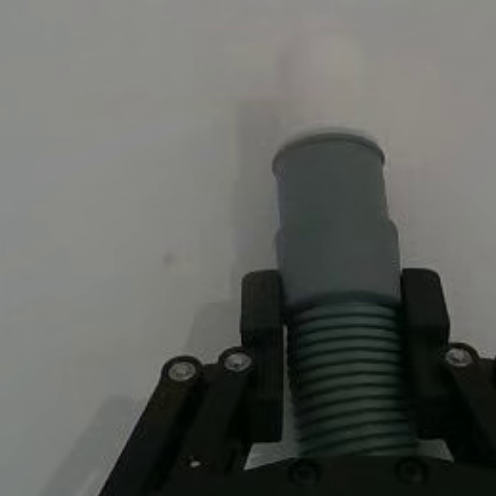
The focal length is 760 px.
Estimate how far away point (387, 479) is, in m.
0.106
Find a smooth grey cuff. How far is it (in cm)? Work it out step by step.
Pixel: (334, 211)
Opposite edges: (278, 221), (387, 214)
Apparent size = sqrt((387 - 278)**2 + (221 - 214)**2) = 109 px
True size ~ 2.4 cm
Depth = focal length * true size / apparent size = 760 * 2.4 / 109 = 16.7 cm
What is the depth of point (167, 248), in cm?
19.6
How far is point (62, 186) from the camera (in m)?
0.206
